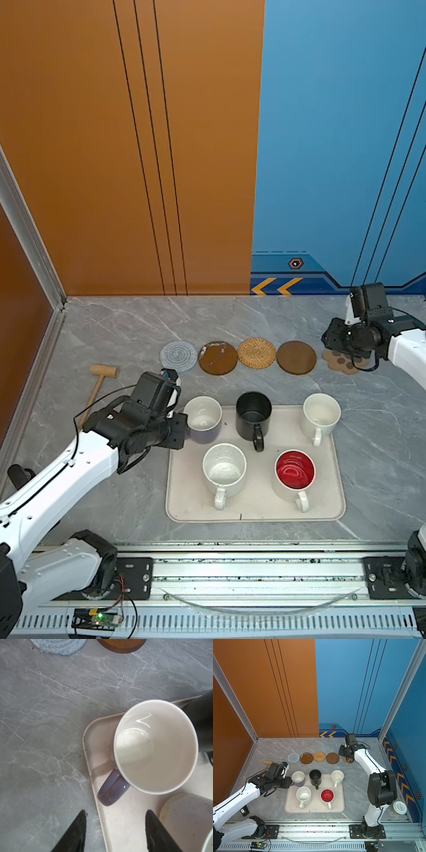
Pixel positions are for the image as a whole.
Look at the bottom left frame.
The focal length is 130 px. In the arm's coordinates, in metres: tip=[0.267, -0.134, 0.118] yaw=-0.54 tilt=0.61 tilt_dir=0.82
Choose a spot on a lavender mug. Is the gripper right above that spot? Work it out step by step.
Lavender mug: at (154, 747)
Spot straight below the gripper: (112, 803)
Gap right in the picture ≈ 0.077 m
Gap up in the picture ≈ 0.062 m
Picture right, in the arm's axes = (cos(yaw), sin(yaw)) = (cos(-0.54), sin(-0.54)) = (0.858, -0.514)
Picture up, in the arm's axes = (-sin(yaw), cos(yaw)) = (0.514, 0.858)
Move = gap right × picture right + gap up × picture up = 0.077 × (0.858, -0.514) + 0.062 × (0.514, 0.858) = (0.098, 0.014) m
New position = tip + move = (0.267, -0.134) + (0.098, 0.014) = (0.365, -0.120) m
Distance to move = √(0.098² + 0.014²) = 0.099 m
Lined up (within 0.02 m)? 0.099 ≥ 0.02, so no
